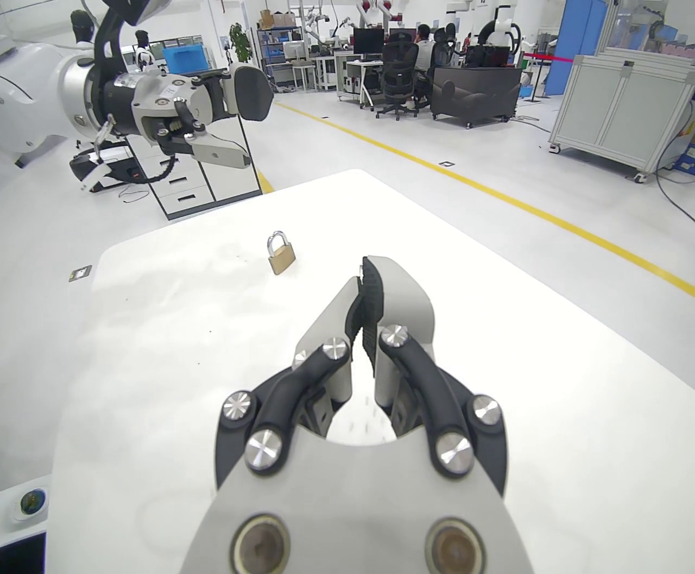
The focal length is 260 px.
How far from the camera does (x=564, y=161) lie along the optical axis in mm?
2405

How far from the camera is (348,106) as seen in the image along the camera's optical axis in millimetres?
5079

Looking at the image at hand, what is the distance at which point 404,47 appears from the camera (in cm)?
363.2

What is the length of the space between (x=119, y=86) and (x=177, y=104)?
0.193 ft

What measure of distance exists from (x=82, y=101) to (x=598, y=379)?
560 mm

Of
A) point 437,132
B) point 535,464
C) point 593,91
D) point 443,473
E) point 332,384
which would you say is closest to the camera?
point 443,473

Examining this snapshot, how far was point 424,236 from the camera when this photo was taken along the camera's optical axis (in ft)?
1.470

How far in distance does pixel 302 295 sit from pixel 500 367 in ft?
0.835

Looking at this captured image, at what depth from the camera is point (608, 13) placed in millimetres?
1770

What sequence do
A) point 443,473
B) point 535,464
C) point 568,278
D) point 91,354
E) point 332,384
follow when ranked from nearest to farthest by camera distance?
point 443,473
point 332,384
point 535,464
point 91,354
point 568,278

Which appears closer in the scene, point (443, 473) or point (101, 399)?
point (443, 473)

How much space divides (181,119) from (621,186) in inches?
116.81

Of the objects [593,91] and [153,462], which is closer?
[153,462]

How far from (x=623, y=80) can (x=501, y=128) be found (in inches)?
60.33

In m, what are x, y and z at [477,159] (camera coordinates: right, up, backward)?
(1.263, 1.102, -2.558)

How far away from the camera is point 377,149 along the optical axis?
9.781 ft

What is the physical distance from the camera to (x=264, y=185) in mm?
2401

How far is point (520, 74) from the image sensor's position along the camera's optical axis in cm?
323.3

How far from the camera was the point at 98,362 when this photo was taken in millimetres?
308

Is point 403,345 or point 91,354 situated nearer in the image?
point 403,345

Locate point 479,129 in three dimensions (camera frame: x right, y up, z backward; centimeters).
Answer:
(168.2, 184.2, -334.8)

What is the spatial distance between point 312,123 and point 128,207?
116.29 inches

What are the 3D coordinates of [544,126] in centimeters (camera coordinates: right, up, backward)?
(256.7, 189.9, -330.7)
